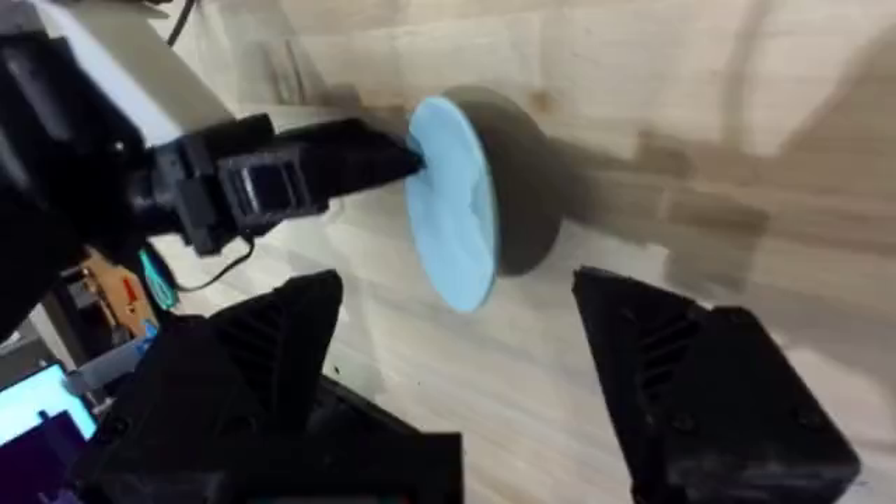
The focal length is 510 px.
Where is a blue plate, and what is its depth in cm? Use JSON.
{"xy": [452, 210], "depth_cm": 28.4}
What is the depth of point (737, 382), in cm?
13.0
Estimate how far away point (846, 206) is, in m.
0.180
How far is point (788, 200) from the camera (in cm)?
19.1
